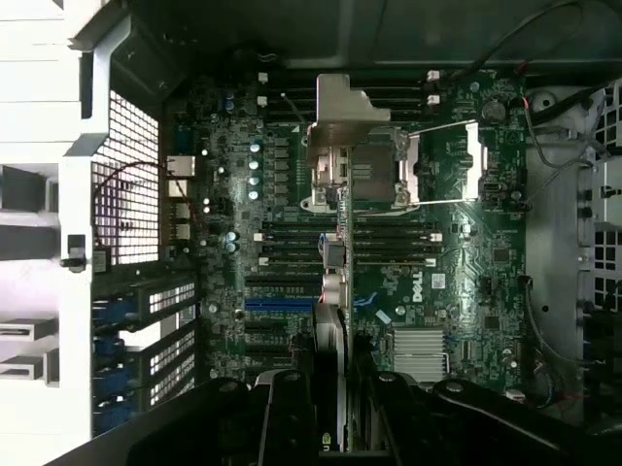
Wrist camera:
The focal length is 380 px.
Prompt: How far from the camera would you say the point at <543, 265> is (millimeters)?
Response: 342

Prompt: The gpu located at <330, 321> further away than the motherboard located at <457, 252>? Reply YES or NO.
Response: NO

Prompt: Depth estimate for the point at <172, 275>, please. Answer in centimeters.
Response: 30.0

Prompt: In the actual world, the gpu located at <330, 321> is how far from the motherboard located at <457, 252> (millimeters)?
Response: 220

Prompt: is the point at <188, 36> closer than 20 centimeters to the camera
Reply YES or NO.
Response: NO

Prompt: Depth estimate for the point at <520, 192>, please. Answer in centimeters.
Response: 32.8

